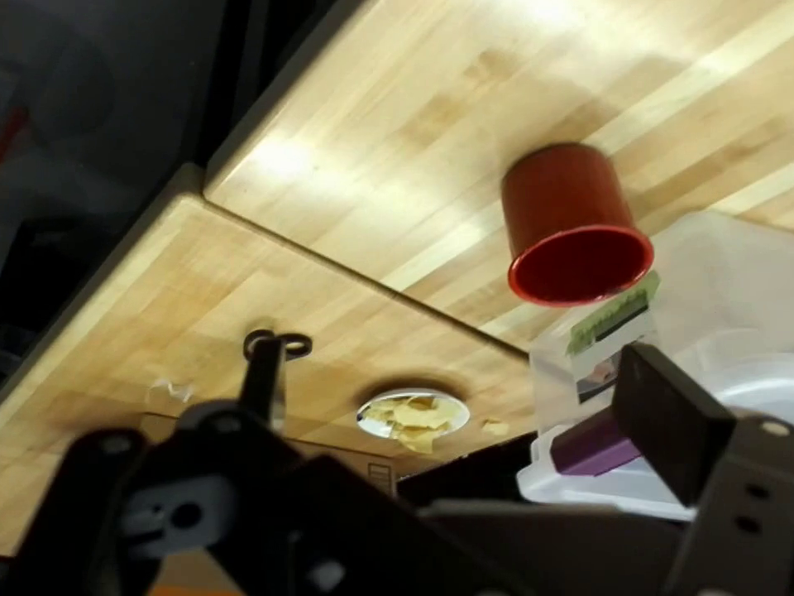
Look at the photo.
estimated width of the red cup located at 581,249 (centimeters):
7.5
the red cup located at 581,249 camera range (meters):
0.443
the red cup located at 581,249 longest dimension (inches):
4.5
